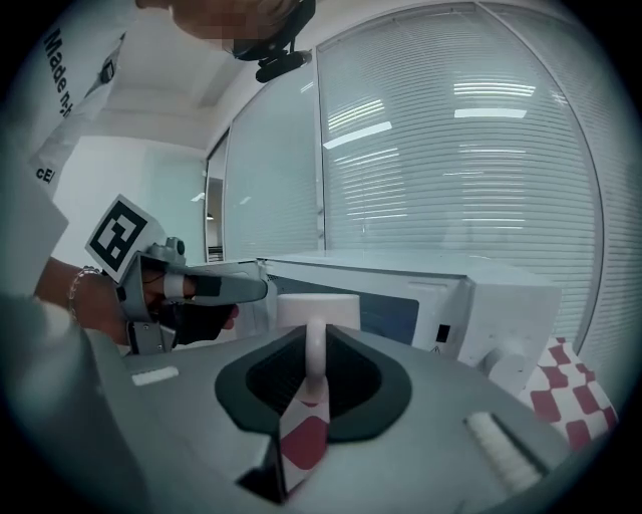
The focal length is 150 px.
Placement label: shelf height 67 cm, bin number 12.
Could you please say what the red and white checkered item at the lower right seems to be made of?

It seems to be made of fabric.

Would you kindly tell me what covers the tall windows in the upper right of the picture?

Those are horizontal slatted blinds.

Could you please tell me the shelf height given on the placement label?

The shelf height given is 67 cm.

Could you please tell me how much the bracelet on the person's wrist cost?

Can't tell from the photo.

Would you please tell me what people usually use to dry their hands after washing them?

A towel.

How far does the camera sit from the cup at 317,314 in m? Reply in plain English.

From the lens, the cup at 317,314 is about 0.112 m away.

